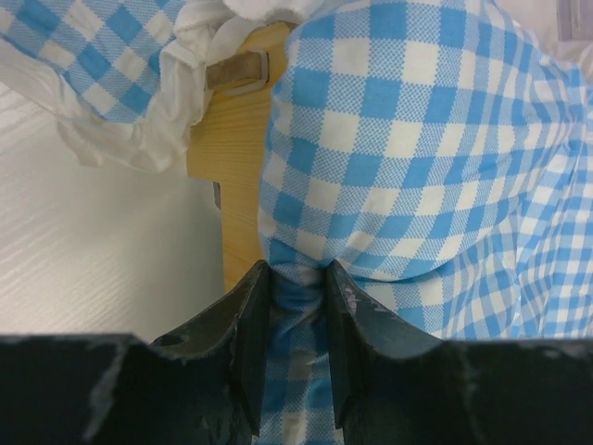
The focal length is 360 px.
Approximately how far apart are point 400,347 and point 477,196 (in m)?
0.108

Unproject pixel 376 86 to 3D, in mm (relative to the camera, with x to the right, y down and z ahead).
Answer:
(23, -42, 112)

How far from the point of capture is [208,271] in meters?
0.230

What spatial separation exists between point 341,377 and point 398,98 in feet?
0.277

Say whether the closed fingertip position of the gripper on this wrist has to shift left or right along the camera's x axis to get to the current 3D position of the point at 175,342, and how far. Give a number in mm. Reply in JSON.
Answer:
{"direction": "left", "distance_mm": 23}

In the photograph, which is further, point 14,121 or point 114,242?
point 114,242

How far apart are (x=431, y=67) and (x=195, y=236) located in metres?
0.161

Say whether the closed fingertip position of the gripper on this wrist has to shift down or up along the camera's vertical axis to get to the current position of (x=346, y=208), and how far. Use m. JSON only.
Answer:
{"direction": "up", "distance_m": 0.024}

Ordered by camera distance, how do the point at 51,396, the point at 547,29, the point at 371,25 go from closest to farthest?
the point at 51,396 → the point at 371,25 → the point at 547,29

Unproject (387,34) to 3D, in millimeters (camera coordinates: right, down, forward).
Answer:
(26, -57, 109)

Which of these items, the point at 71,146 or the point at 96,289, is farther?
the point at 96,289

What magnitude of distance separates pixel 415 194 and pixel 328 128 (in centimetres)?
4.3

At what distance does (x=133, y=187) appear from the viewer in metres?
0.194

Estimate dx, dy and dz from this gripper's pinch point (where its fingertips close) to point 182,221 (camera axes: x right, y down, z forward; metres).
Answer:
(-0.069, -0.020, 0.064)

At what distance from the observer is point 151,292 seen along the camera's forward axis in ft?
0.691

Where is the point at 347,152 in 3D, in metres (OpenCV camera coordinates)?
(0.015, -0.023, 0.119)

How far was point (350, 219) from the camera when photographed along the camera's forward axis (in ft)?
0.417

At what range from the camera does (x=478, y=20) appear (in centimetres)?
12.2

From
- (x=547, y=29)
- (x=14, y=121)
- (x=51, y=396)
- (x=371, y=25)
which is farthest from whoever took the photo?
(x=547, y=29)

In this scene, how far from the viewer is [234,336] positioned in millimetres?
78

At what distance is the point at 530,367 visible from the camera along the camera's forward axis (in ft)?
0.104

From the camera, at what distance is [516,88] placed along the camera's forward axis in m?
0.150

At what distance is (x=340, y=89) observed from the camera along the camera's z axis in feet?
0.366

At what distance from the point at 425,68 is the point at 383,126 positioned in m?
0.023

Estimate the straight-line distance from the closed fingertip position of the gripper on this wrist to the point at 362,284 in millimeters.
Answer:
28

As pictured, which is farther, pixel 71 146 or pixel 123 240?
pixel 123 240
